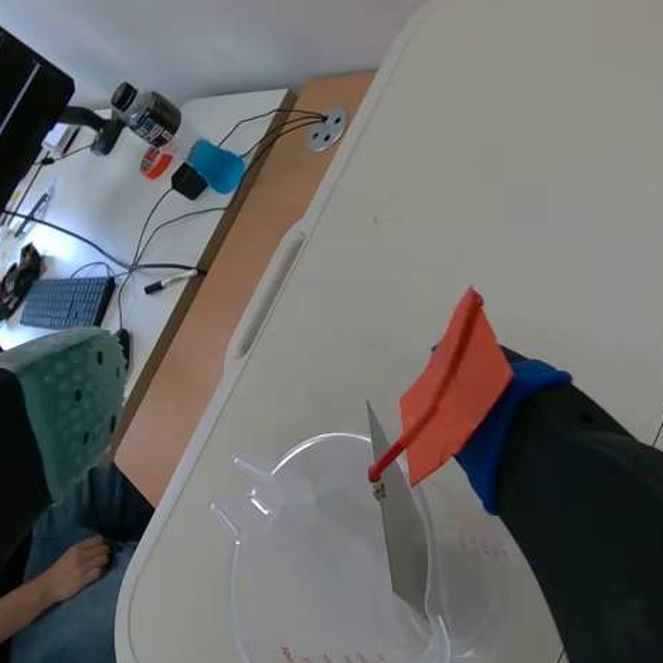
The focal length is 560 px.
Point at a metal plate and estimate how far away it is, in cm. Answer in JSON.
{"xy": [325, 133], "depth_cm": 83.5}
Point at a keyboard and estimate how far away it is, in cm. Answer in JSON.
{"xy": [57, 303], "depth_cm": 119.8}
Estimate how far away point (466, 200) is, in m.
0.332
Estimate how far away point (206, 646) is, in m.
0.326
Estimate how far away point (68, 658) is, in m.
0.966
